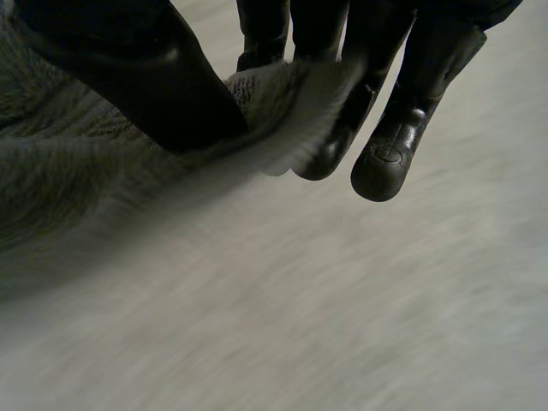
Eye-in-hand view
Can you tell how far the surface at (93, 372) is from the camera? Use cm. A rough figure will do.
approximately 45 centimetres
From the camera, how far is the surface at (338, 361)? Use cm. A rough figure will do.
approximately 55 centimetres
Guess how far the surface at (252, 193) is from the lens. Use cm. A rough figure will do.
approximately 55 centimetres
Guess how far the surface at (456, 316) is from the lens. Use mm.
approximately 630 millimetres
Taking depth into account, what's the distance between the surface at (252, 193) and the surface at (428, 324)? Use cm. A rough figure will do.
approximately 40 centimetres
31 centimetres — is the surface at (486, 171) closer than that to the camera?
no
